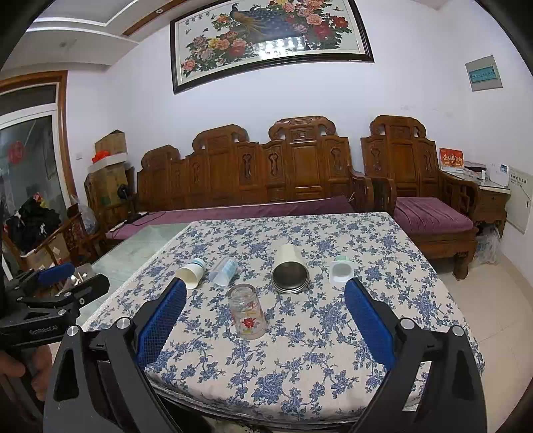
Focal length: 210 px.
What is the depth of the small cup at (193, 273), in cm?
56.3
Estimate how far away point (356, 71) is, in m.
1.190
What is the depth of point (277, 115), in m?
1.479
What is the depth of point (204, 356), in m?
0.329
